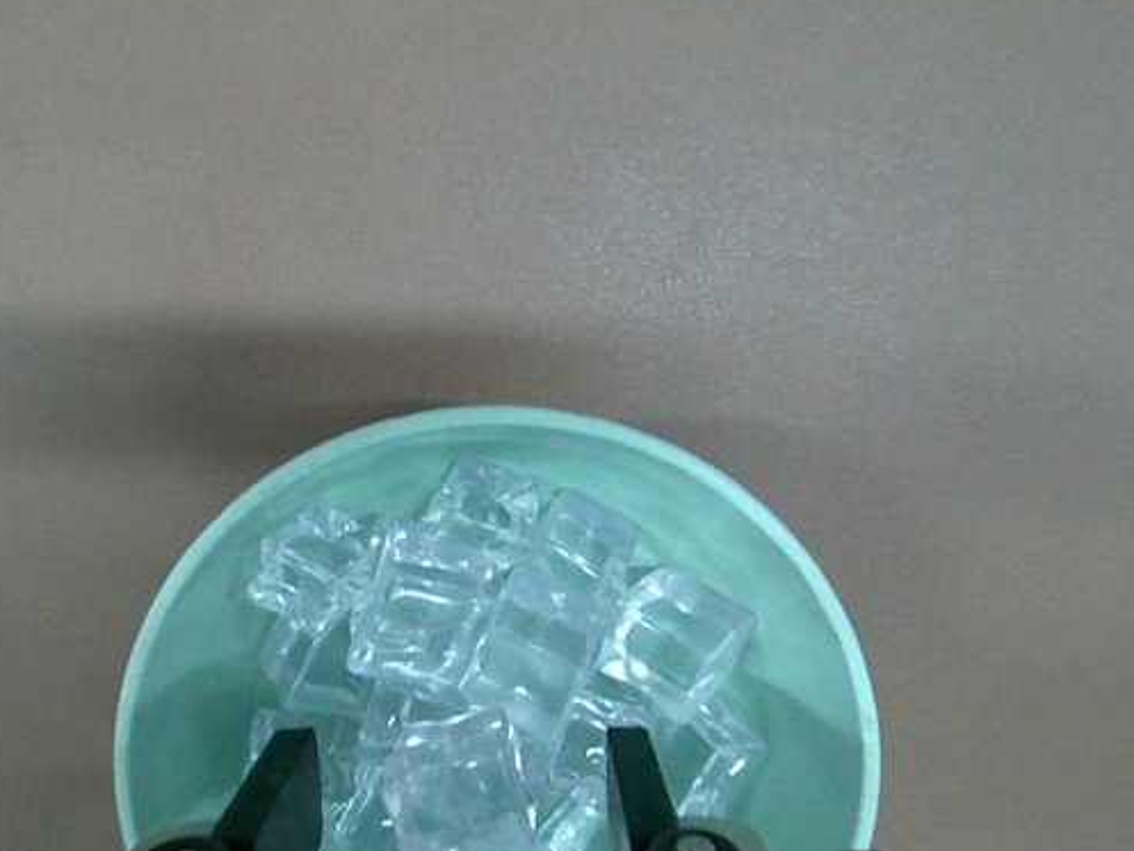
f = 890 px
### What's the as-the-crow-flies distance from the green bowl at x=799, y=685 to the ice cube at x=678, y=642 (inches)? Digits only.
1.0

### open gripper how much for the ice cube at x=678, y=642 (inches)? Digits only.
0.9

